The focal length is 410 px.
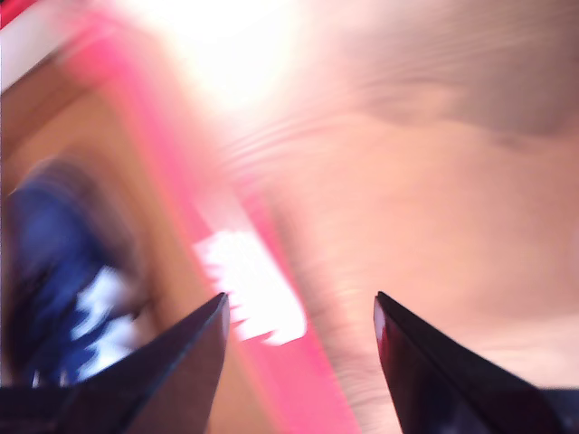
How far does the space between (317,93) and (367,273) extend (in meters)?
0.130

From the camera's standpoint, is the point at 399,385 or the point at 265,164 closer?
the point at 399,385

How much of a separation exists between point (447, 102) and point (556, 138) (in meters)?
0.065

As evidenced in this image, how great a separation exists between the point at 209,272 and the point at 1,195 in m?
0.175

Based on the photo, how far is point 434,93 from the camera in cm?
25.6

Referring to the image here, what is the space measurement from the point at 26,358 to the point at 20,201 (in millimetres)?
118

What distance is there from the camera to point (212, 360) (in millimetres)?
111

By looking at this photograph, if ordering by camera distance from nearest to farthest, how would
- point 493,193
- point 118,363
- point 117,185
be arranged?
point 118,363 → point 493,193 → point 117,185

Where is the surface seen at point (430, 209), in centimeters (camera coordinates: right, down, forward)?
(8.9, -0.5, 27.1)

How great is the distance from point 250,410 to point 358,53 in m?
0.282

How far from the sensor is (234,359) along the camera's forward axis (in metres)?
0.331

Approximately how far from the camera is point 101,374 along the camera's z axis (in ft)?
0.273

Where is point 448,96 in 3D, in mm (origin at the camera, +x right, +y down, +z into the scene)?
(94, -75, 254)

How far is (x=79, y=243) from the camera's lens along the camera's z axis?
0.296m

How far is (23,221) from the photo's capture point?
0.995 ft

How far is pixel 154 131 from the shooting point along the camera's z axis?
0.322m

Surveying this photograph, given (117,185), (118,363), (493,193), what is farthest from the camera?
(117,185)

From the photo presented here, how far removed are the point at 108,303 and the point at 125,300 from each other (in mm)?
12

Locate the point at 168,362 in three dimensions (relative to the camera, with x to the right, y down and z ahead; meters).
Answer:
(-0.027, 0.031, 0.087)

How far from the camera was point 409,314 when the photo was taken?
11.4 cm

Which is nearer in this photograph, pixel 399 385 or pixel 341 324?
pixel 399 385

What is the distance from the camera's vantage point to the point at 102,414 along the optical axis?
62mm
